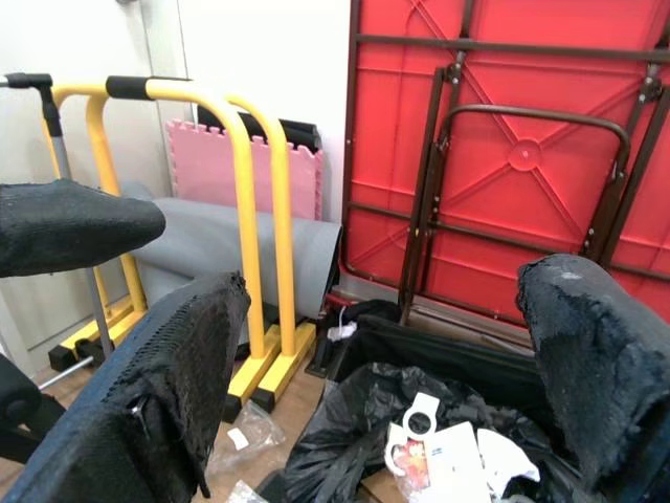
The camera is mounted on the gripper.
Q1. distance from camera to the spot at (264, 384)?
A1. 103 cm

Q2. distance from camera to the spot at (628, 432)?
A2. 6 cm

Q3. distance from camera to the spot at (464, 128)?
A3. 90 cm

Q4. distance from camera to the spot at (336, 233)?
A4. 107 cm

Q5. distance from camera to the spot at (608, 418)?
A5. 7 cm

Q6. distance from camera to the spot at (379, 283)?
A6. 116 cm

